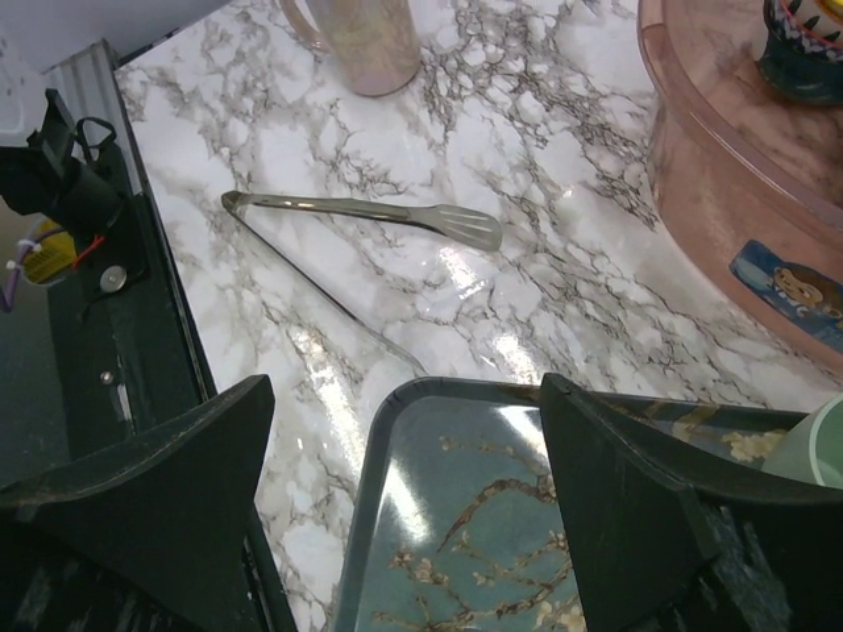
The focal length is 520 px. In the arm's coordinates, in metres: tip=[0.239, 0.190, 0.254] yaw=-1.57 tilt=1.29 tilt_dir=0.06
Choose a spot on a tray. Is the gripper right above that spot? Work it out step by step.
Tray: at (457, 547)
Spot straight below the gripper: (485, 480)
Offset right in the picture: about -0.021 m
Offset up in the picture: about -0.043 m
Picture right, in the arm's axes = (cos(yaw), sin(yaw)) = (cos(-1.57), sin(-1.57)) = (0.001, -1.000)
Picture up, in the arm's axes = (-sin(yaw), cos(yaw)) = (1.000, 0.001)
Move = offset right * picture right + offset up * picture up = -0.021 * (0.001, -1.000) + (-0.043) * (1.000, 0.001) = (-0.043, 0.021) m
New position = tip + move = (0.239, 0.190) + (-0.043, 0.021) = (0.196, 0.211) m
Distance to move = sqrt((-0.043)^2 + 0.021^2) = 0.048 m
Lined up (within 0.02 m)? 0.048 >= 0.02, so no
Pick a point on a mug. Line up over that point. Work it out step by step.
Mug: at (370, 36)
Spot straight below the gripper: (485, 480)
Offset right in the picture: about -0.075 m
Offset up in the picture: about 0.372 m
Picture right, in the arm's axes = (cos(yaw), sin(yaw)) = (cos(-1.57), sin(-1.57)) = (0.001, -1.000)
Picture up, in the arm's axes = (-sin(yaw), cos(yaw)) = (1.000, 0.001)
Move = offset right * picture right + offset up * picture up = -0.075 * (0.001, -1.000) + 0.372 * (1.000, 0.001) = (0.372, 0.075) m
New position = tip + move = (0.239, 0.190) + (0.372, 0.075) = (0.611, 0.265) m
Distance to move = sqrt(0.372^2 + 0.075^2) = 0.379 m
Lined up before the move (within 0.02 m)? 0.379 >= 0.02, so no
